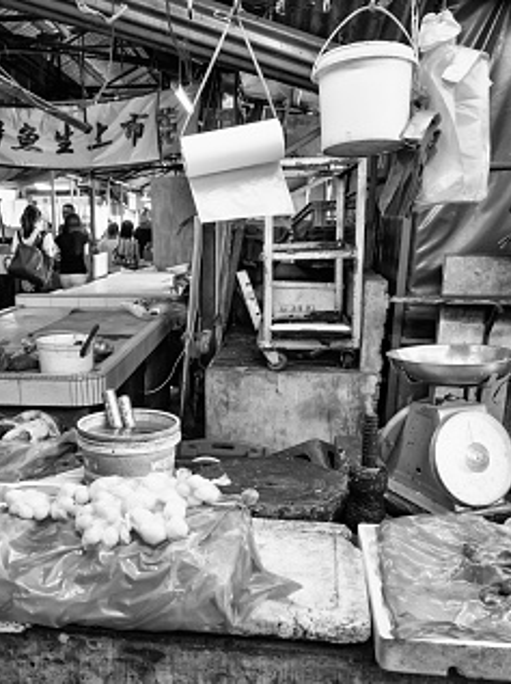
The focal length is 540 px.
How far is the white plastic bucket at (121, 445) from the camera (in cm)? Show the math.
Opposite edges: (76, 445), (182, 434)
Actual size ≈ 38.6 cm
Size in pixels = √((182 − 76)² + (445 − 434)²) = 107 px
Distance = focal length × actual size / size in pixels = 540 × 38.6 / 107 = 194.8 cm
